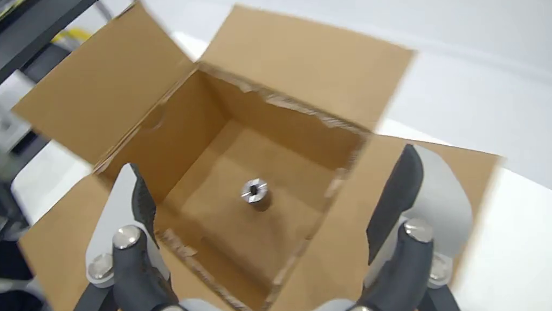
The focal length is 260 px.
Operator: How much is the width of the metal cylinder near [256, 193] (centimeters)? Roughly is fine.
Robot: 5 centimeters.
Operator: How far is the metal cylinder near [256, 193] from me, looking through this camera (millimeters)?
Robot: 418 millimeters.
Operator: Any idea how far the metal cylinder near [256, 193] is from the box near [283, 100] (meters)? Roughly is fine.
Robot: 0.16 meters.
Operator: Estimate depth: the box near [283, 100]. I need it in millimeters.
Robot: 356 millimeters.
